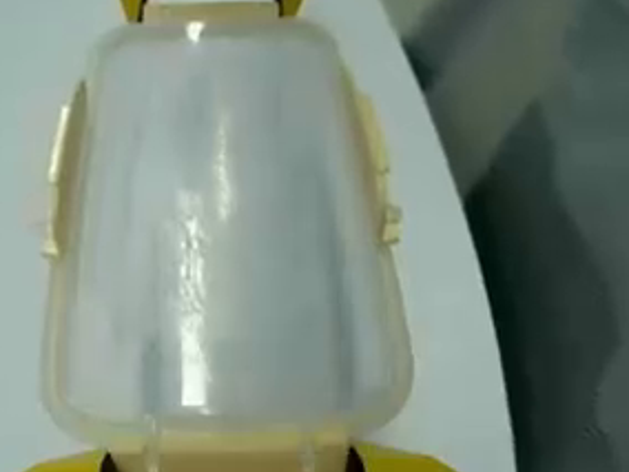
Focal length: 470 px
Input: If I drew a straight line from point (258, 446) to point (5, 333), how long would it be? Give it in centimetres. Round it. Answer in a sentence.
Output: Measured in 3D, the distance from point (258, 446) to point (5, 333) is 21 centimetres.
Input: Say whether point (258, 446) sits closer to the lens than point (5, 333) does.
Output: yes
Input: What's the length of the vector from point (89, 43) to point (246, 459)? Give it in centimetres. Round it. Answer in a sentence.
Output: Point (246, 459) lies at a distance from point (89, 43) of about 38 centimetres.
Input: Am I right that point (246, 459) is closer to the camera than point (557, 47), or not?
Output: yes
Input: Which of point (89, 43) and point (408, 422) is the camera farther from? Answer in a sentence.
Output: Of point (89, 43) and point (408, 422), the one sitting further away is point (89, 43).
